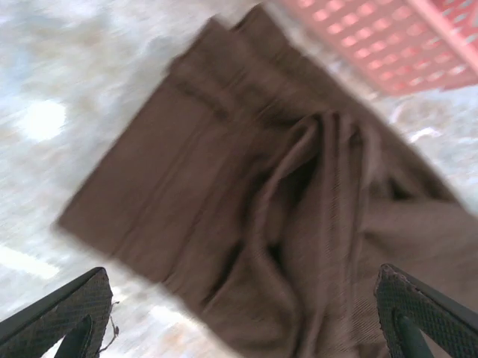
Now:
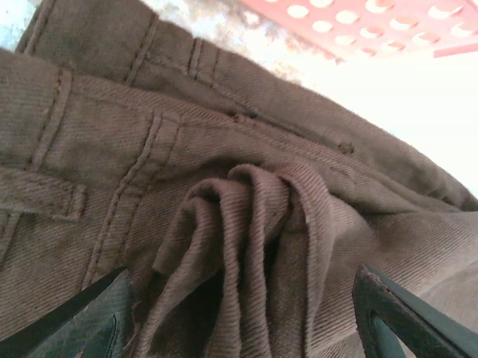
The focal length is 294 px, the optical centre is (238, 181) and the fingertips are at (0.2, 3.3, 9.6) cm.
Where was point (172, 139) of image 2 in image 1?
[288, 99]
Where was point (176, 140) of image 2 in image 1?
[290, 100]
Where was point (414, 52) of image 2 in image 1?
[429, 87]
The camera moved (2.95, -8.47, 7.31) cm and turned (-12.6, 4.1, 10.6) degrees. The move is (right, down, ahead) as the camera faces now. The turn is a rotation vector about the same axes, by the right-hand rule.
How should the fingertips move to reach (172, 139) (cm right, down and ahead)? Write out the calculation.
Same point in image 1: (288, 99)
Lens distortion: small
Without the rotation = (288, 99) rotated by (12.6, -4.1, -10.6) degrees = (247, 18)
Disparity in y = 18 - 139 = -121 px
Pixels from centre = 18 - 181 = -163 px
Depth = (focal length * move down - pixels from centre * move ahead) / disparity = (294 * (-8.47) - (-163) * 7.31) / (-121) = (-2490.18 - (-1191.53)) / (-121) = -1298.65 / (-121) = 10.7 cm
Right of the camera = (x - centre x) * depth / focal length = (172 - 238) * 10.7 / 294 = -2.4 cm
Down from the camera = (y - centre y) * depth / focal length = (139 - 181) * 10.7 / 294 = -1.5 cm
Offset = (right, down, depth) - fingertips = (-2.4, -1.5, 10.7) - (0.2, 3.3, 9.6) = (-2.6, -4.8, 1.1) cm
Would closing now pinch that exact spot? no
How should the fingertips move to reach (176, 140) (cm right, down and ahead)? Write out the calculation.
Same point in image 1: (290, 100)
Lens distortion: small
Without the rotation = (290, 100) rotated by (12.6, -4.1, -10.6) degrees = (249, 19)
Disparity in y = 19 - 140 = -121 px
Pixels from centre = 19 - 181 = -162 px
Depth = (focal length * move down - pixels from centre * move ahead) / disparity = (294 * (-8.47) - (-162) * 7.31) / (-121) = (-2490.18 - (-1184.22)) / (-121) = -1305.96 / (-121) = 10.8 cm
Right of the camera = (x - centre x) * depth / focal length = (176 - 238) * 10.8 / 294 = -2.3 cm
Down from the camera = (y - centre y) * depth / focal length = (140 - 181) * 10.8 / 294 = -1.5 cm
Offset = (right, down, depth) - fingertips = (-2.3, -1.5, 10.8) - (0.2, 3.3, 9.6) = (-2.5, -4.8, 1.2) cm
Would closing now pinch that exact spot? no
